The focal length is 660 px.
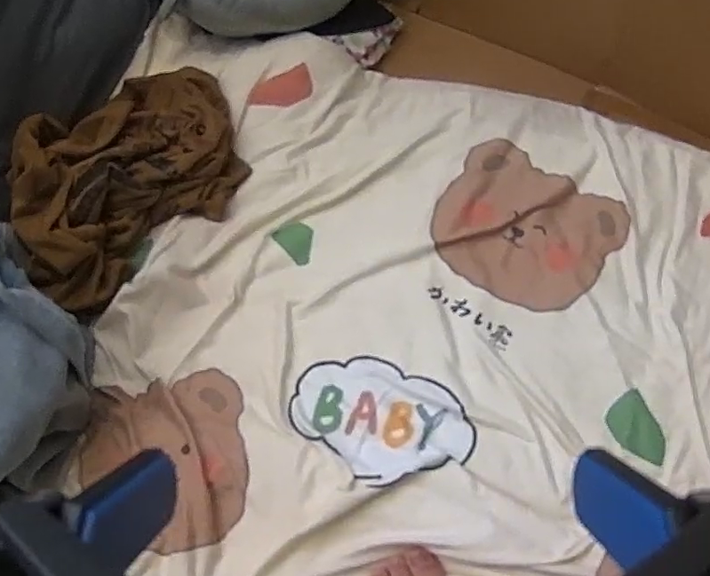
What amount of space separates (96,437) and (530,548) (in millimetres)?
402

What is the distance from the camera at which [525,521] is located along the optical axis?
523 mm

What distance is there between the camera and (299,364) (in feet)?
2.021

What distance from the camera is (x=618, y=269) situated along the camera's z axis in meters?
0.649

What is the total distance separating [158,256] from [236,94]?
0.229m

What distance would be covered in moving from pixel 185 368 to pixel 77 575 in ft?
1.831

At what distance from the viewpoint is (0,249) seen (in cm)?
53.5

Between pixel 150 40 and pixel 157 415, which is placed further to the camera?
pixel 150 40

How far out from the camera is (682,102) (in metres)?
0.757

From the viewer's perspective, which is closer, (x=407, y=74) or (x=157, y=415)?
(x=157, y=415)

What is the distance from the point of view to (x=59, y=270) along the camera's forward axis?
23.21 inches

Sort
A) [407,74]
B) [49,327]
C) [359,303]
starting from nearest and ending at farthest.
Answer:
[49,327] → [359,303] → [407,74]

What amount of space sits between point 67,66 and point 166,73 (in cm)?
12.3

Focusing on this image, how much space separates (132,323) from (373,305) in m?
0.237

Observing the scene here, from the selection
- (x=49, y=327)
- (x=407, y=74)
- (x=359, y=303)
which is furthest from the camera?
(x=407, y=74)

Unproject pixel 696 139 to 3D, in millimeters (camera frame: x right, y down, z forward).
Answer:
(437, -195, 761)

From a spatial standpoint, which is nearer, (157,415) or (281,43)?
(157,415)

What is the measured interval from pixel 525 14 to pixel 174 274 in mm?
572

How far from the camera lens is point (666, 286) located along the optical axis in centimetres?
63.2

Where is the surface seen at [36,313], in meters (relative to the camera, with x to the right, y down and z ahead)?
(-0.252, 0.019, 0.486)

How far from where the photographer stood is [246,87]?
2.501 ft

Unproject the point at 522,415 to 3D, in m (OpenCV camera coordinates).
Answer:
(0.149, 0.113, 0.573)

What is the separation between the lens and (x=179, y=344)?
62.5 centimetres
